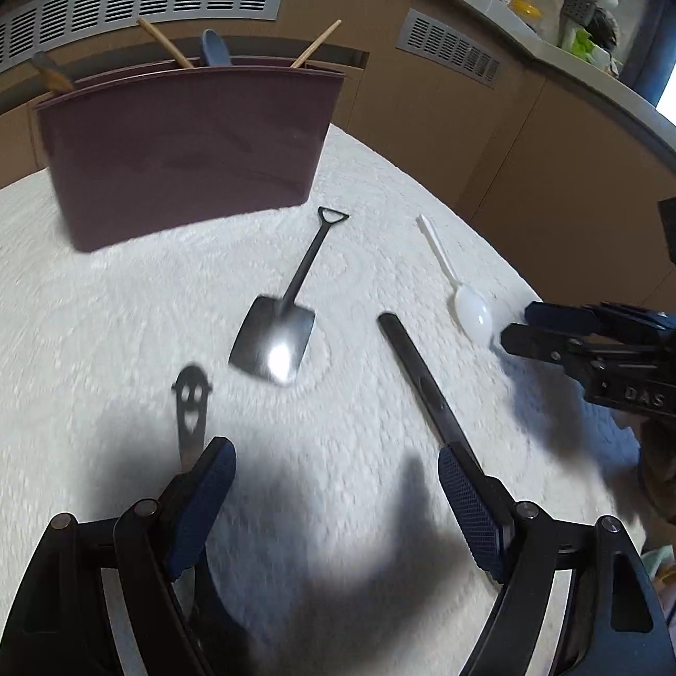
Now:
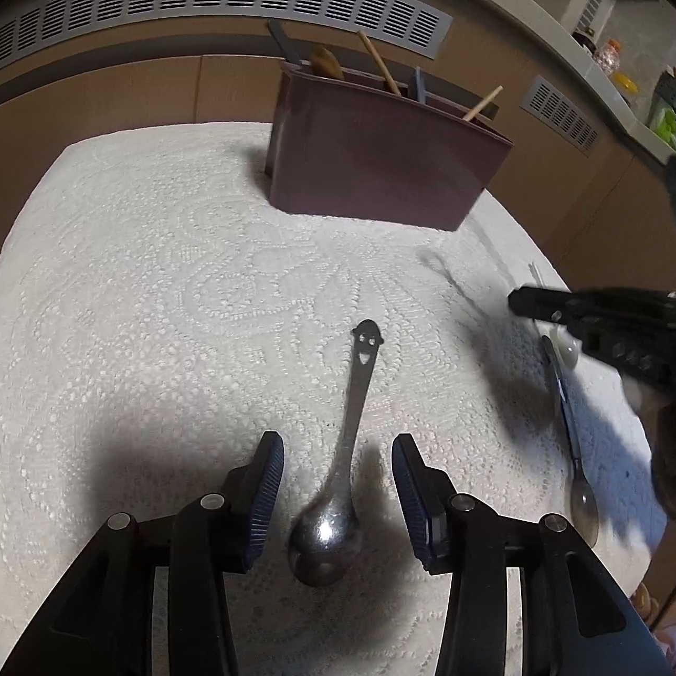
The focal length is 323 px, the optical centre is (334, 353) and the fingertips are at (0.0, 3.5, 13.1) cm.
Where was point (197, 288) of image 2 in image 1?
out of view
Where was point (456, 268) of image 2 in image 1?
[295, 252]
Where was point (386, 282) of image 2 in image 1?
[184, 306]
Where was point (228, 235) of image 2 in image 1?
[26, 305]
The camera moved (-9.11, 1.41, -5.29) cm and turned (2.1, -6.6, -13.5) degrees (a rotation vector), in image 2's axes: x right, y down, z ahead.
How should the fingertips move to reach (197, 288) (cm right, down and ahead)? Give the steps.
Same point in image 1: out of view, so can't triangulate
Estimated depth ≈ 17.5 cm
Right of the camera ≈ -8.1 cm
Down from the camera ≈ -3.9 cm
Offset = (right, down, depth) − fingertips = (-8.1, -3.9, 17.5) − (0.0, 3.5, 13.1) = (-8.1, -7.4, 4.4) cm
Would the fingertips close on that exact spot? no
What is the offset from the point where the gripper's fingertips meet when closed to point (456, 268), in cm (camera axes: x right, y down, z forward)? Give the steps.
Same point in image 1: (295, 252)
Lens distortion: too large to triangulate
Estimated depth ≈ 25.4 cm
Right of the camera ≈ 10.3 cm
Down from the camera ≈ -7.2 cm
Offset = (right, down, depth) − fingertips = (10.3, -7.2, 25.4) − (0.0, 3.5, 13.1) = (10.3, -10.7, 12.3) cm
Would the fingertips close on that exact spot? no
